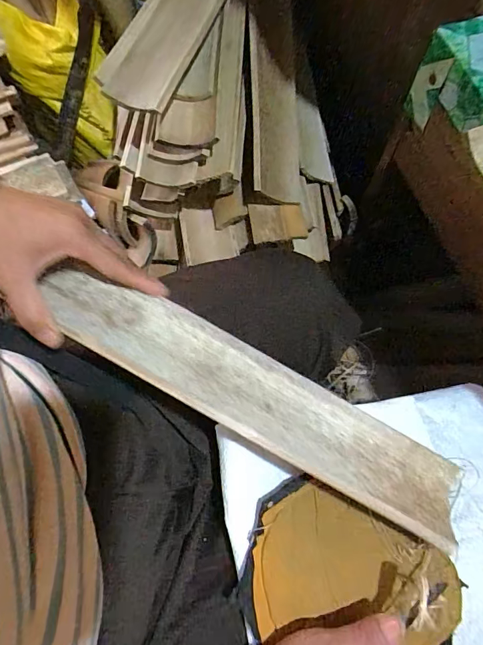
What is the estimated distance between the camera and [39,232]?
0.983ft

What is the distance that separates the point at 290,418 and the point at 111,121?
786 millimetres

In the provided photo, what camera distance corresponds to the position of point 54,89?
0.83 m

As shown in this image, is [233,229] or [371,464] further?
[233,229]

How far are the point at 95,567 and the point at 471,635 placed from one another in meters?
0.30

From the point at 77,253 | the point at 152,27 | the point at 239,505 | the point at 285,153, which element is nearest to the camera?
the point at 77,253

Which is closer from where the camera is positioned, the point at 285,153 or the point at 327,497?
the point at 327,497

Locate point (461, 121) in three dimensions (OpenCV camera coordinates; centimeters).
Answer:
(19.7, -18.0, 38.0)

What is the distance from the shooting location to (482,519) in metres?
0.38

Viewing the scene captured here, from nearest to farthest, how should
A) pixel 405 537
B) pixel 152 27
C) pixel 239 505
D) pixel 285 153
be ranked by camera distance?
pixel 405 537 → pixel 239 505 → pixel 152 27 → pixel 285 153

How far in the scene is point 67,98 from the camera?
842 mm

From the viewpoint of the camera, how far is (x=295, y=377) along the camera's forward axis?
35.3 cm

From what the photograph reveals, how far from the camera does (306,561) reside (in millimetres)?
324

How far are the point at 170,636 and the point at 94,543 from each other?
0.354 ft

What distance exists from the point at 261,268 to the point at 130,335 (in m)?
0.21

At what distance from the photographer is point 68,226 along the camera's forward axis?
1.000 feet

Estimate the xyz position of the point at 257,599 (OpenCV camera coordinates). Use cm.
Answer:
(1.1, 20.0, 30.7)

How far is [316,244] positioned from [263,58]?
24.7 cm

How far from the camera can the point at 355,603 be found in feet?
1.04

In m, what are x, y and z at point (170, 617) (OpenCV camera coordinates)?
(-0.052, 0.214, 0.308)

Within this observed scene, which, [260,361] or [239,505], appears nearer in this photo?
[260,361]

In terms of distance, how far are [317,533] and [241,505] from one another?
3.54 inches

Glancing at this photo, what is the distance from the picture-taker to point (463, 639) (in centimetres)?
34.1
